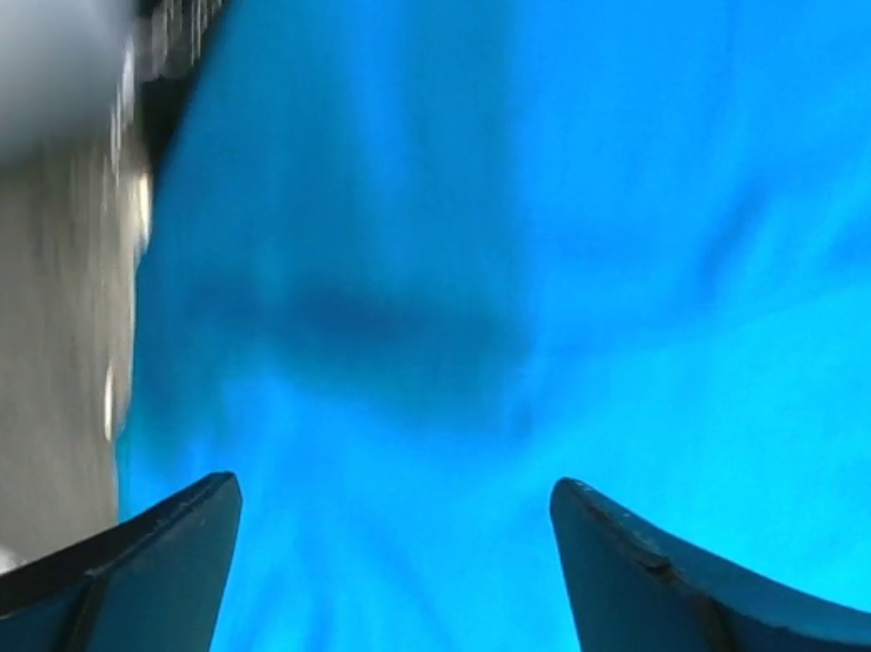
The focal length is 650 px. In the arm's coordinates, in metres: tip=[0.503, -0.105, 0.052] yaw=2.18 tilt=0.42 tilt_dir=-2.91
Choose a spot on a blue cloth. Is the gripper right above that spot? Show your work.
Blue cloth: at (484, 250)
Where the gripper would land: (379, 431)
Error right in the picture ≈ 0.026 m
Error up in the picture ≈ 0.048 m
Picture right, in the arm's axes = (cos(yaw), sin(yaw)) = (cos(2.18), sin(2.18)) = (-0.572, 0.820)
Picture up, in the arm's axes = (-sin(yaw), cos(yaw)) = (-0.820, -0.572)
Move = error right × picture right + error up × picture up = 0.026 × (-0.572, 0.820) + 0.048 × (-0.820, -0.572) = (-0.054, -0.006) m
Goal = tip + move = (0.503, -0.105) + (-0.054, -0.006) = (0.449, -0.111) m
Distance to move = √((-0.054)² + (-0.006)²) = 0.054 m
Lined up (within 0.02 m)? 0.054 ≥ 0.02, so no
